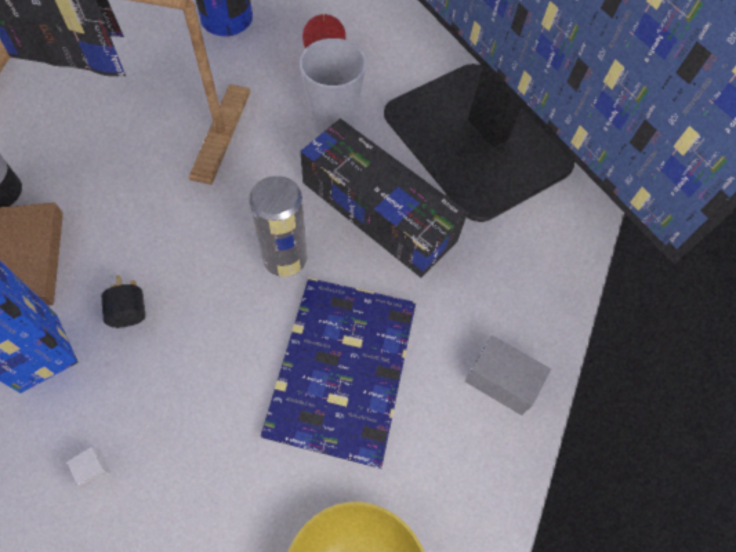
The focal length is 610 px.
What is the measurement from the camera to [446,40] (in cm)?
89.2

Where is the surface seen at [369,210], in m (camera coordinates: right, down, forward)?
(0.001, -0.074, 0.690)

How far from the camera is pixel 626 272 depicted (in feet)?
3.95

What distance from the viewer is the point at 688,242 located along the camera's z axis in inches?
22.81

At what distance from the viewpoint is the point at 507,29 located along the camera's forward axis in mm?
647

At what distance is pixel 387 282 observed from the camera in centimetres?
71.3

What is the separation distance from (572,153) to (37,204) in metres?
0.61

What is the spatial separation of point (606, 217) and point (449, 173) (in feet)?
0.65

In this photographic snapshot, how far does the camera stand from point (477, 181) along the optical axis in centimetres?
77.0

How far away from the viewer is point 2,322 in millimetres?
522

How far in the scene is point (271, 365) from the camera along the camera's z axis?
0.66 metres

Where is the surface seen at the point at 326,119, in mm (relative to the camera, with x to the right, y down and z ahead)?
(-52, -198, 764)

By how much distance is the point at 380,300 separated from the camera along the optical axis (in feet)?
2.27

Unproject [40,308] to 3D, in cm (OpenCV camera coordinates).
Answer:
(-33.8, 3.3, 61.3)
